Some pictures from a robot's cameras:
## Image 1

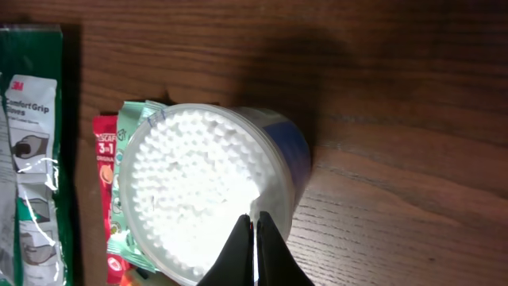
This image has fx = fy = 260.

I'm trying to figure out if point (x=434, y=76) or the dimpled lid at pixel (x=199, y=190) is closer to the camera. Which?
the dimpled lid at pixel (x=199, y=190)
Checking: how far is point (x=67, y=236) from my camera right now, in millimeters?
~248mm
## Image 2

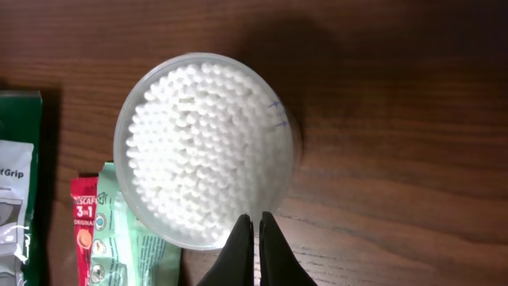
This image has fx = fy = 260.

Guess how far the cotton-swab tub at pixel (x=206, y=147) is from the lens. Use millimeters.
~128mm
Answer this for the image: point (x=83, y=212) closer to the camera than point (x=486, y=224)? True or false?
false
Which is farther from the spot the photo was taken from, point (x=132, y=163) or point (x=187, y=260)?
point (x=187, y=260)
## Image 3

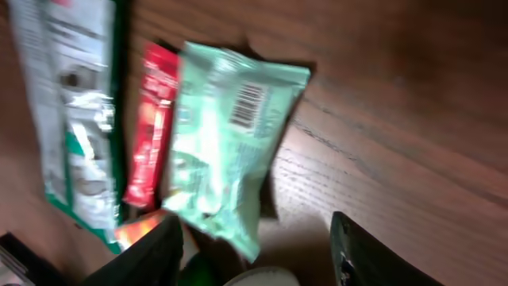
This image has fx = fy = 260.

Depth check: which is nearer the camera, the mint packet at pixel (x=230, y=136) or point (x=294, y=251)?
the mint packet at pixel (x=230, y=136)
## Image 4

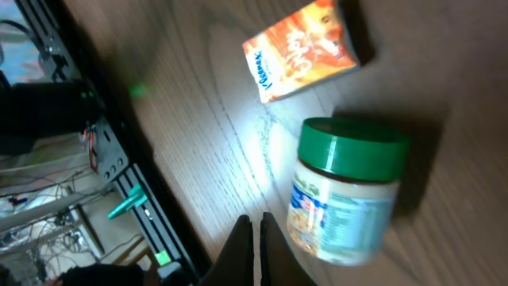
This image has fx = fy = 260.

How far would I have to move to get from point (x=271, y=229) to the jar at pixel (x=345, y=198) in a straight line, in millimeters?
~83mm
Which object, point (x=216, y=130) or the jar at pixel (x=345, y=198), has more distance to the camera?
point (x=216, y=130)
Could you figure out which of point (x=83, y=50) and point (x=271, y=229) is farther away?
point (x=83, y=50)
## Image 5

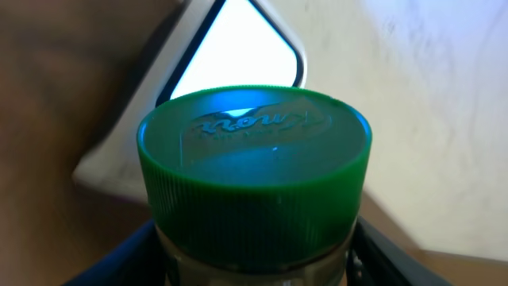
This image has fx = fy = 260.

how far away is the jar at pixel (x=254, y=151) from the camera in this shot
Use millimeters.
~68mm
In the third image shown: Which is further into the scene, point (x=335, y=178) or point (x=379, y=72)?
point (x=335, y=178)
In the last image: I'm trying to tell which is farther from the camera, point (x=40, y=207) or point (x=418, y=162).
point (x=418, y=162)
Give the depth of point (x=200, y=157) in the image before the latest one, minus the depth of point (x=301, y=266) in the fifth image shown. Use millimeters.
215mm
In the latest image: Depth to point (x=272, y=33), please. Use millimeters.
~148mm
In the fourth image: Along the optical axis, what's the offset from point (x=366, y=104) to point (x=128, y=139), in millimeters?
~126mm
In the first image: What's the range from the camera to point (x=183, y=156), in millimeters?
~113mm
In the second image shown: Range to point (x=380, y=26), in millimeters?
~159mm
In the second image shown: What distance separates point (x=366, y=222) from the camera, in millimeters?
~162mm
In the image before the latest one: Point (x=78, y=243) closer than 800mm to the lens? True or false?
false
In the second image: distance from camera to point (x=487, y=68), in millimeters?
~145mm
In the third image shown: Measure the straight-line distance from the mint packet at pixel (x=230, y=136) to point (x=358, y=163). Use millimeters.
~76mm
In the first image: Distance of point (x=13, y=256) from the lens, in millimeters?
~275mm
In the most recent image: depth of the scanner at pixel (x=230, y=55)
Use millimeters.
~129mm
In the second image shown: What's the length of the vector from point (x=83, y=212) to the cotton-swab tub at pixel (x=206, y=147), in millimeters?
~155mm
